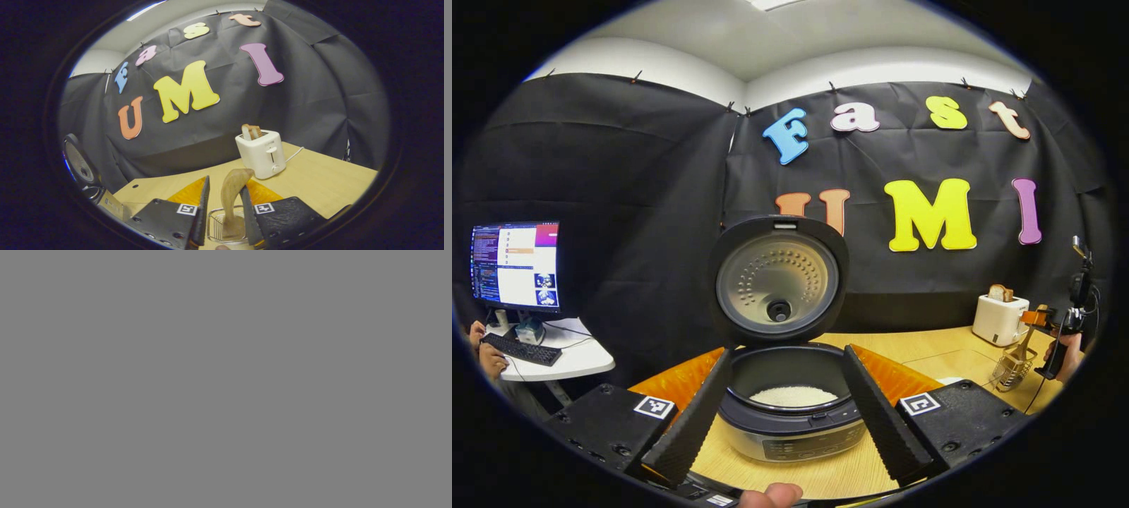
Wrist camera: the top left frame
Query: Let me know the depth of the spot at 160,144.
1. 63.0 cm 2. 41.1 cm 3. 96.5 cm
Result: 1. 63.0 cm
Query: I'd like the distance from the camera to the spot at 297,184.
1. 15.9 cm 2. 25.7 cm
Result: 2. 25.7 cm
Query: Tell me if the spot at 198,96 is nearer to the camera than 100 cm.
1. Yes 2. No
Result: 1. Yes
Query: From the camera, how far is the spot at 149,179?
1. 139.7 cm 2. 96.0 cm 3. 65.9 cm
Result: 3. 65.9 cm
Query: I want to know how far the spot at 132,123 is from the camera.
1. 65.0 cm 2. 45.4 cm
Result: 1. 65.0 cm
Query: What's the camera depth reading for the spot at 216,198?
1. 18.0 cm 2. 33.7 cm
Result: 2. 33.7 cm
Query: Estimate depth: the spot at 189,94.
1. 55.6 cm 2. 20.9 cm 3. 34.1 cm
Result: 1. 55.6 cm
